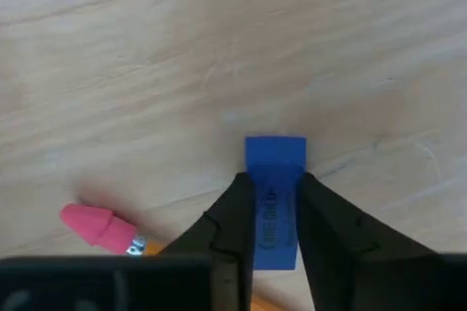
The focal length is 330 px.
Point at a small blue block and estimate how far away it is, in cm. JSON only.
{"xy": [274, 176], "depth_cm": 10.1}
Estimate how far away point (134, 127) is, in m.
0.099
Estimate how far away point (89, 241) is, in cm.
10.8
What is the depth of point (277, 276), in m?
0.126
